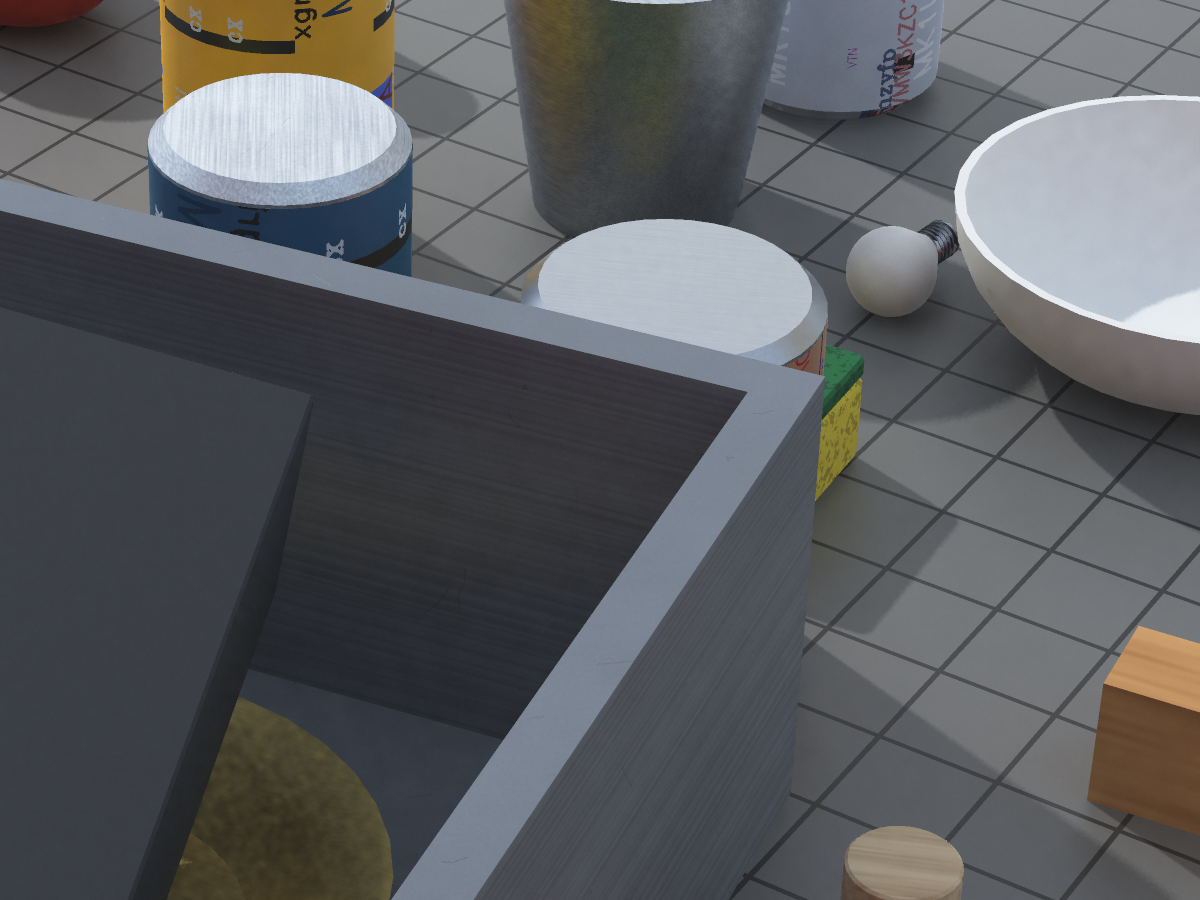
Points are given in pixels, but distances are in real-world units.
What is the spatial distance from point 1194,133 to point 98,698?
0.483m

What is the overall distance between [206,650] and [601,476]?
12.4 centimetres

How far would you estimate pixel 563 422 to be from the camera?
830 mm

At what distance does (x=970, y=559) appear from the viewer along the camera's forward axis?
0.964 m

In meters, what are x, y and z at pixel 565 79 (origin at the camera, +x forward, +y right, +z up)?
(1.062, -0.010, 0.109)

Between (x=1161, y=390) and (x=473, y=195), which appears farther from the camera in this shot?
(x=473, y=195)

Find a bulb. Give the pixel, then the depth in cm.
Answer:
(898, 266), 105.1 cm

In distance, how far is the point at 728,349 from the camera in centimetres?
84.0

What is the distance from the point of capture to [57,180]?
111.9 cm

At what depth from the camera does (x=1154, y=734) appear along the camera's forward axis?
0.861 m

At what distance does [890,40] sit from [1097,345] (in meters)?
0.201

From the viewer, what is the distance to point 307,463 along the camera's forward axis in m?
0.865

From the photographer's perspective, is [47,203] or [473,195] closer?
[47,203]

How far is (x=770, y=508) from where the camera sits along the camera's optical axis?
79.4 cm

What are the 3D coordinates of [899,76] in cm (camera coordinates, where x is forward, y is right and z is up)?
(116.3, 9.7, 12.1)

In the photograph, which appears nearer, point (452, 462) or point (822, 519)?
point (452, 462)

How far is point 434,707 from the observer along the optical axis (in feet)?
2.919

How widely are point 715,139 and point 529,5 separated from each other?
7.0 centimetres
